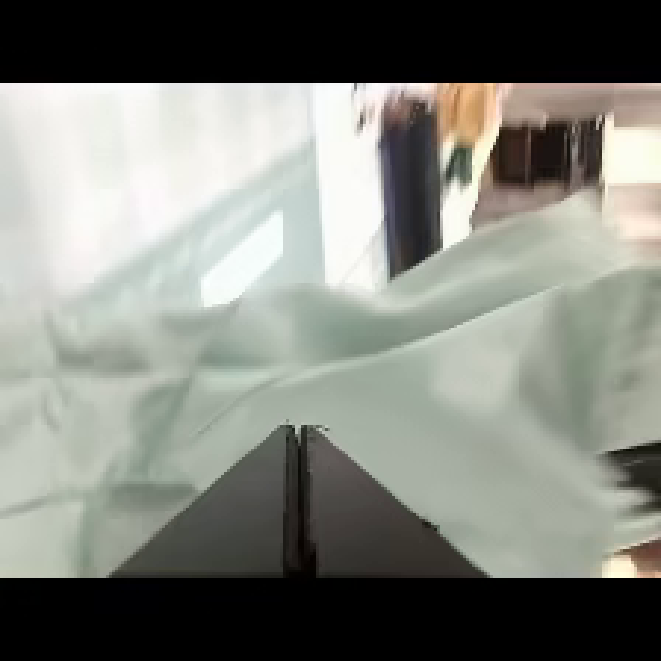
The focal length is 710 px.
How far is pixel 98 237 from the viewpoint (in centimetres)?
34.4

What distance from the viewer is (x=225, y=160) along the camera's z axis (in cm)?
45.7

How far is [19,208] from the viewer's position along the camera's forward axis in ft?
0.96

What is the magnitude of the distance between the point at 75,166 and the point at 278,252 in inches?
9.69

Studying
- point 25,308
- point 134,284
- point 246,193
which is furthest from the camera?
point 246,193

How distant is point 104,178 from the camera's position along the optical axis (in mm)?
343

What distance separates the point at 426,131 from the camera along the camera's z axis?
87.4cm

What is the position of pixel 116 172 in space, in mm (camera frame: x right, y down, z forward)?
(-95, -84, 351)

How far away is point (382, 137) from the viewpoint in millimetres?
842

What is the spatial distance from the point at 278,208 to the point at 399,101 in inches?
14.82

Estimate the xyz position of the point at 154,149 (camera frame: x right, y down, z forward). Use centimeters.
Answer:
(-8.2, -10.3, 37.9)

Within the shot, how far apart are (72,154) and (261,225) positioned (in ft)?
0.70

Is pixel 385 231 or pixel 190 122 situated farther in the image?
pixel 385 231

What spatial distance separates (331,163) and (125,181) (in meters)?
0.34

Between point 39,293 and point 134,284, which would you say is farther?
point 134,284

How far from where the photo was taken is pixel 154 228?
0.39m

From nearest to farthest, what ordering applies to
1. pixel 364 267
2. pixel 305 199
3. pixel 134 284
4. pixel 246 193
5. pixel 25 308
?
pixel 25 308 → pixel 134 284 → pixel 246 193 → pixel 305 199 → pixel 364 267

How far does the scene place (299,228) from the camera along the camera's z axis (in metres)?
0.59

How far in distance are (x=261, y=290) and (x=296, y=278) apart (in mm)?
73

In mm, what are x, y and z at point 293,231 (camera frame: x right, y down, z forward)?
(-12, -90, 581)

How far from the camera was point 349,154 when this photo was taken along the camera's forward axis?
715 mm

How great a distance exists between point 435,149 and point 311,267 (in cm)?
35.7

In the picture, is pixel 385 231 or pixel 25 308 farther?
pixel 385 231
